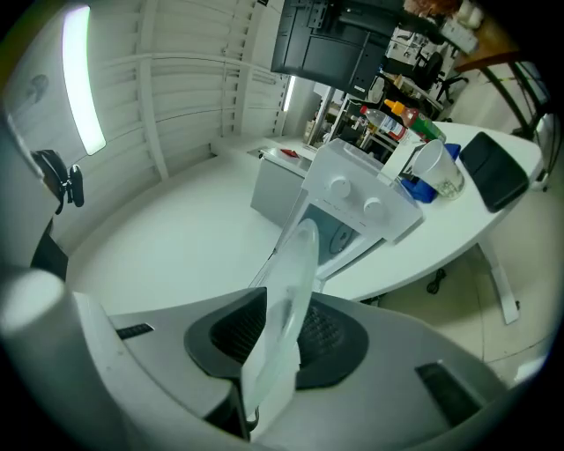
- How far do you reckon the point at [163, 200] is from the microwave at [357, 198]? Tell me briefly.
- Looks like 181.7 cm.
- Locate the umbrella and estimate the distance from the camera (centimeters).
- I'd need a view that shows the umbrella, and this one doesn't.
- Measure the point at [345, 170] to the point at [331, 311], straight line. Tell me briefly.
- About 23.2 cm apart.
